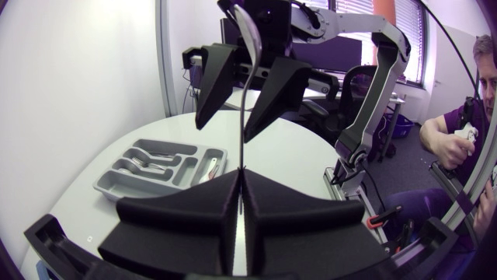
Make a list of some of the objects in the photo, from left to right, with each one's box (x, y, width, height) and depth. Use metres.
1. gray cutlery tray: [93, 139, 135, 62], 0.502 m
2. black computer monitor: [221, 19, 141, 53], 1.639 m
3. black office chair: [302, 65, 75, 81], 1.681 m

